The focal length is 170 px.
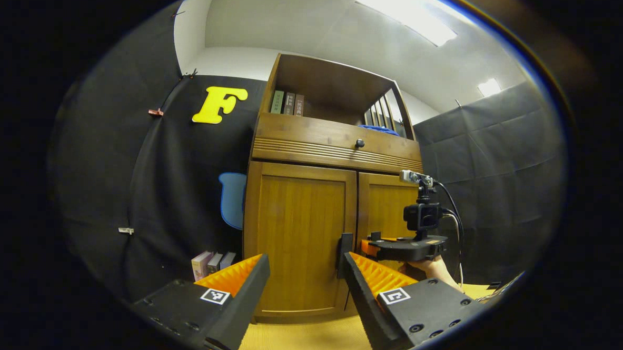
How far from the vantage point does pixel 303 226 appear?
1.264 feet

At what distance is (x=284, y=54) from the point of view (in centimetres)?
56.6

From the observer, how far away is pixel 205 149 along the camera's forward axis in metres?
0.720

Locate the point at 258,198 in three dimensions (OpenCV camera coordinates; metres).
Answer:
(-0.120, 0.060, 0.368)

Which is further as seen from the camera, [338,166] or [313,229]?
[338,166]

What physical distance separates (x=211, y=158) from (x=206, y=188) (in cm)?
17.4

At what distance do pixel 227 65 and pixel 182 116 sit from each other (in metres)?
1.175

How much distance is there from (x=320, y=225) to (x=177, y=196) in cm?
70.5

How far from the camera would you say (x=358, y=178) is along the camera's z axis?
17.66 inches

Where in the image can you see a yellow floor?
(307, 341)

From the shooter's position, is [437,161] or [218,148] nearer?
[218,148]

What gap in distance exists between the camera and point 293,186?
1.311ft

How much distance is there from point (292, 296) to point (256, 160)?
1.382 ft

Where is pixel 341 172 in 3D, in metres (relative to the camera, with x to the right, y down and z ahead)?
(0.079, -0.006, 0.435)

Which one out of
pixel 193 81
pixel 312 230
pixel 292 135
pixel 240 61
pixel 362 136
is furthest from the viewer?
pixel 240 61

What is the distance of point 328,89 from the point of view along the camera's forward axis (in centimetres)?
80.1

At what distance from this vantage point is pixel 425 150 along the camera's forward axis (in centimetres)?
121.6

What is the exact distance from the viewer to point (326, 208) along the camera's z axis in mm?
409
